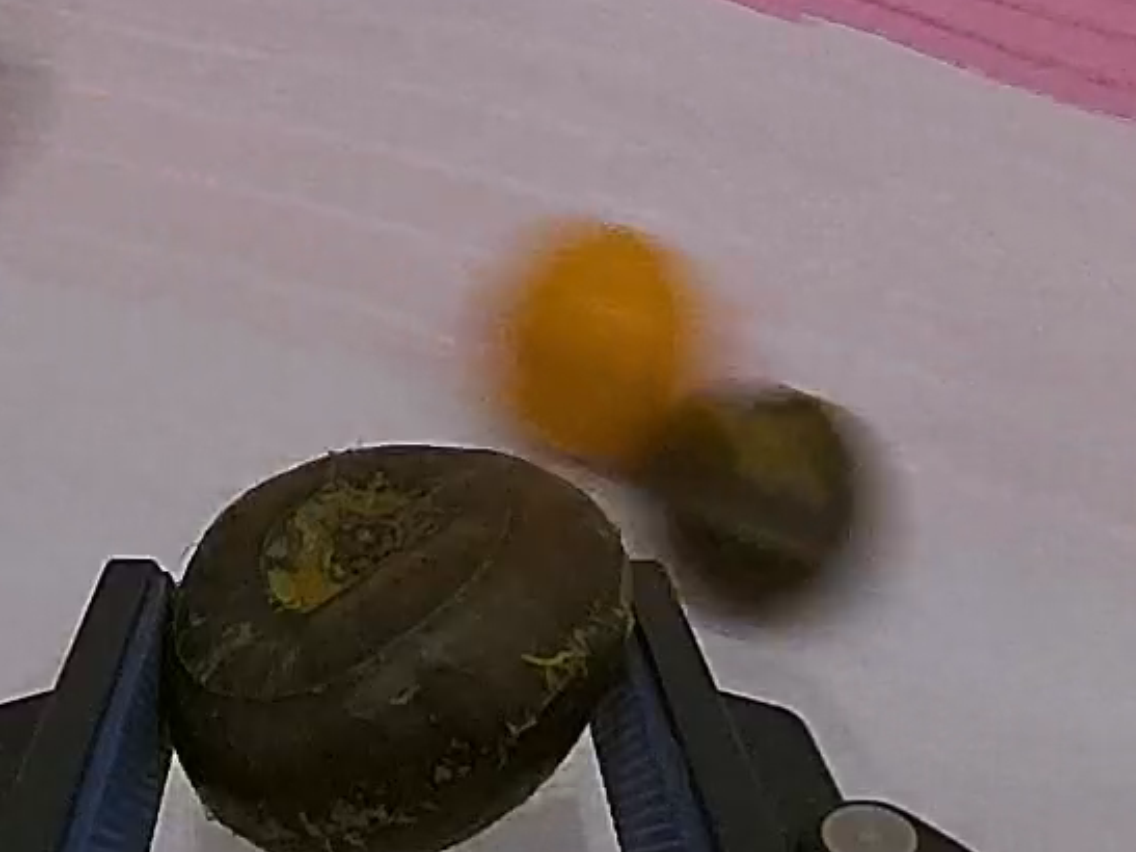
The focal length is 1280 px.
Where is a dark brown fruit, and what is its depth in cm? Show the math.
Pixel: (393, 626)
Endpoints: (169, 658), (619, 658)
Span in pixels = 619 - 169 = 450 px
Real span ≈ 3.7 cm
Depth = focal length × real span / span in pixels = 1280 × 3.7 / 450 = 10.5 cm
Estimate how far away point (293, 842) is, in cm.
9.7
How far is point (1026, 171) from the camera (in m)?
0.250
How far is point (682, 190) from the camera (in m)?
0.250
